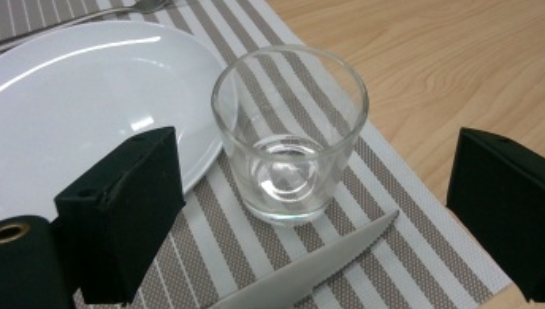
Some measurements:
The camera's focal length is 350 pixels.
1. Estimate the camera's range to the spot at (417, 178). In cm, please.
23.3
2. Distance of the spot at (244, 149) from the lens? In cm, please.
15.2
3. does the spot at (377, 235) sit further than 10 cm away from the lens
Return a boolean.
True
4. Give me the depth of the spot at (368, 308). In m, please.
0.188
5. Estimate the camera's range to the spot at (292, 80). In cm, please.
19.5
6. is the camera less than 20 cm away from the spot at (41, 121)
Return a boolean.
False
